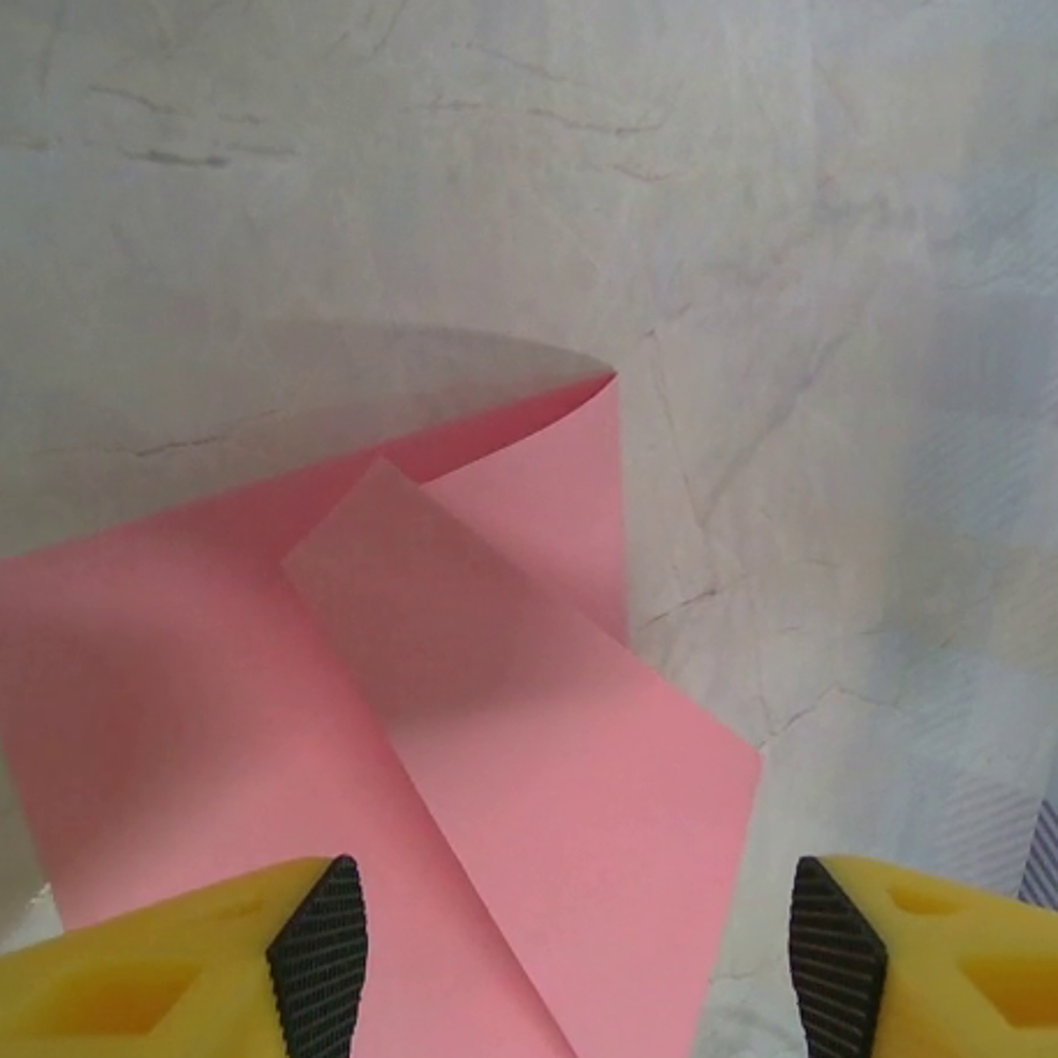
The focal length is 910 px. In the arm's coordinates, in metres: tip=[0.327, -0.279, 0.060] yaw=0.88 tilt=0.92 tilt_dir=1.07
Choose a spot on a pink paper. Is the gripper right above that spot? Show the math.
Pink paper: at (193, 739)
Spot straight below the gripper: (328, 777)
Offset right in the image ≈ -0.017 m
Offset up in the image ≈ 0.012 m
Image right, in the arm's axes = (cos(yaw), sin(yaw)) = (cos(0.88), sin(0.88)) = (0.637, 0.771)
Image up, in the arm's axes = (-sin(yaw), cos(yaw)) = (-0.771, 0.637)
Move = offset right × image right + offset up × image up = -0.017 × (0.637, 0.771) + 0.012 × (-0.771, 0.637) = (-0.020, -0.005) m
New position = tip + move = (0.327, -0.279) + (-0.020, -0.005) = (0.307, -0.284) m
Length of the move = √((-0.020)² + (-0.005)²) = 0.021 m
Lined up (within 0.02 m)? 0.021 ≥ 0.02, so no
